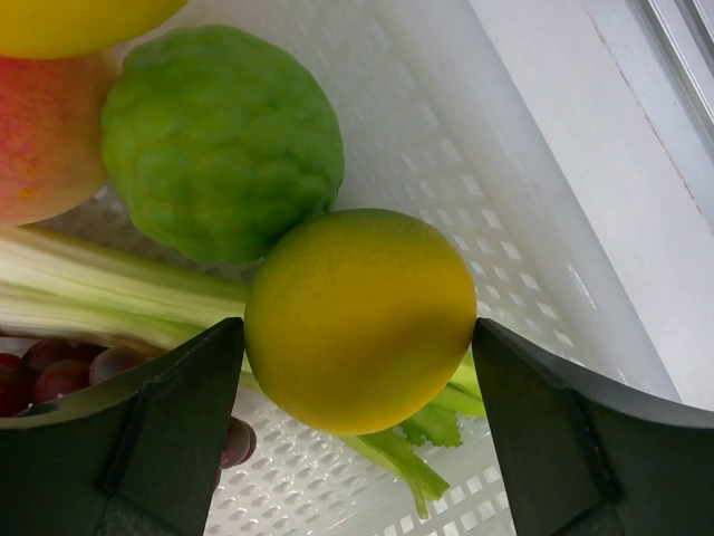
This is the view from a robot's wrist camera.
the yellow fruit at (360, 307) span across - 67 millimetres
estimated 3D distance, the green fruit at (221, 150) to the yellow fruit at (360, 307) - 57 millimetres
